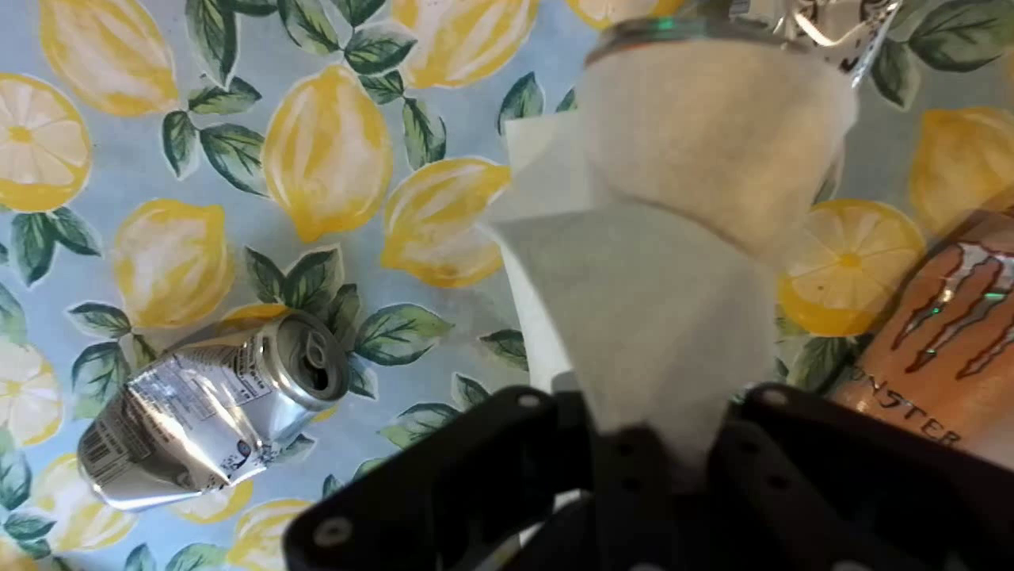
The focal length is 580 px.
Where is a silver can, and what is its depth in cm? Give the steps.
Position in the image: (219, 409)
Opposite edges: (97, 495), (328, 329)
Size in pixels = √((328 - 97)² + (495 - 329)²) = 284 px
Physical size ≈ 15.1 cm
Depth = focal length · physical size / size in pixels = 580 · 15.1 / 284 = 30.8 cm
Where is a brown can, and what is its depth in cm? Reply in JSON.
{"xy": [943, 341], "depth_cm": 27.7}
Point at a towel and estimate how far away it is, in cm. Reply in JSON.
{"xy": [649, 310], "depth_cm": 13.1}
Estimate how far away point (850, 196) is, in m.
0.300
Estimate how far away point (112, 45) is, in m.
0.306
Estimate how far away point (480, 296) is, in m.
0.329
